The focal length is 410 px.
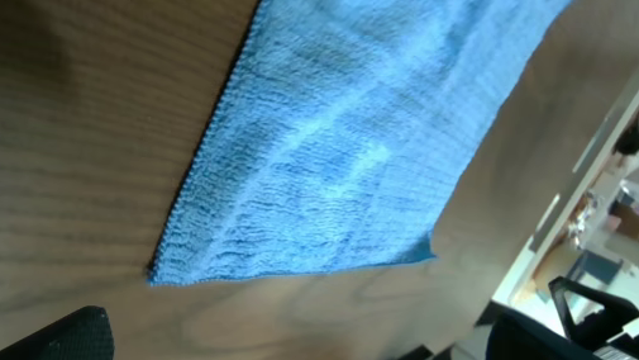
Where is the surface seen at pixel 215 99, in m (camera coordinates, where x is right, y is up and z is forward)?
(-0.042, 0.032, 0.163)

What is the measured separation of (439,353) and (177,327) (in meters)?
0.739

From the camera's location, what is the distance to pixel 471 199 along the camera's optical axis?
18.79 inches

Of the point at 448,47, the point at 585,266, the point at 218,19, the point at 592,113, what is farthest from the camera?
the point at 585,266

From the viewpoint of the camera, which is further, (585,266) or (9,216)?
(585,266)

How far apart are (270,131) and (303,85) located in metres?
0.026

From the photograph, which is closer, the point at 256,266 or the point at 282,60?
the point at 282,60

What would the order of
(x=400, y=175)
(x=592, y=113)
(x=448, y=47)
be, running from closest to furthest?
(x=448, y=47) → (x=400, y=175) → (x=592, y=113)

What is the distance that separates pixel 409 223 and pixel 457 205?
4.22 inches

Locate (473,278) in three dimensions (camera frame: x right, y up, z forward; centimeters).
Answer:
(25.9, -16.5, 70.5)

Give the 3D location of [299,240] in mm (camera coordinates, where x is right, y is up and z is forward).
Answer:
(-13, -36, 248)

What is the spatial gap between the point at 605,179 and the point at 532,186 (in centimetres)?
73.0

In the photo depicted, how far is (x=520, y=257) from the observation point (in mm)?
1078

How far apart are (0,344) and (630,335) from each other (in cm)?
48.6

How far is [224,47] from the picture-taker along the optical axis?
0.155 m

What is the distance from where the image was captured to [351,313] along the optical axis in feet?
1.245

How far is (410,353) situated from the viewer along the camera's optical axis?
637 millimetres

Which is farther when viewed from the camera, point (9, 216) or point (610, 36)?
point (610, 36)

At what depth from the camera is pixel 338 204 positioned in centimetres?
26.7

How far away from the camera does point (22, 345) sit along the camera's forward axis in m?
0.069

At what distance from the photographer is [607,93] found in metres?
0.770

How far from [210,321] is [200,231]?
0.075m

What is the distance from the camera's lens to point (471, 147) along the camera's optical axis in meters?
0.391
